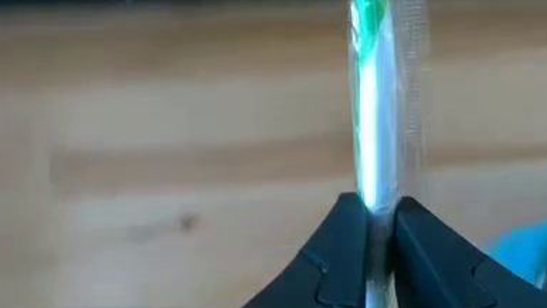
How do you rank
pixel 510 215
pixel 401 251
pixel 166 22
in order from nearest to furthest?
pixel 401 251 → pixel 510 215 → pixel 166 22

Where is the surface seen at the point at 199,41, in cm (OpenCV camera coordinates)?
(-3.7, -5.6, 23.6)

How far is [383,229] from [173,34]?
0.584ft

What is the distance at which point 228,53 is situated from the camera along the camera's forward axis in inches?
9.23

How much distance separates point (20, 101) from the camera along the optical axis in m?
0.238

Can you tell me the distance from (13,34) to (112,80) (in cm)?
5.4

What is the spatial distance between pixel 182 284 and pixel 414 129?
13.5 centimetres

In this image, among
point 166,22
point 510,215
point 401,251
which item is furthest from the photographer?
point 166,22

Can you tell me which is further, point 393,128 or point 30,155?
point 30,155

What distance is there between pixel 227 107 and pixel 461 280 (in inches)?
7.07

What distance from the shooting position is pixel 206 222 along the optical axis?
22.6 centimetres

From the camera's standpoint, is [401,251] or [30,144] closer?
[401,251]

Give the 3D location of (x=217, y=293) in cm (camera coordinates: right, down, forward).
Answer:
(-2.5, 6.5, 22.2)

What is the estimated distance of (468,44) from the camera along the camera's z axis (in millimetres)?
227

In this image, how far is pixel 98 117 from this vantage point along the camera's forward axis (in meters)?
0.235

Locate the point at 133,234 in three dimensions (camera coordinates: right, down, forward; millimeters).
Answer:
(-65, 38, 227)

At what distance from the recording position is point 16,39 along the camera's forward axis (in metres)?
0.241

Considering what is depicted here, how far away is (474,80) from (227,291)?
16.1 cm

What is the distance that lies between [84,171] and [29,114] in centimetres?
3.9

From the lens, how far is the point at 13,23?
9.52 inches

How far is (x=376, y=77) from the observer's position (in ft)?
0.309

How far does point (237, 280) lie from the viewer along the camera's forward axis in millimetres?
222
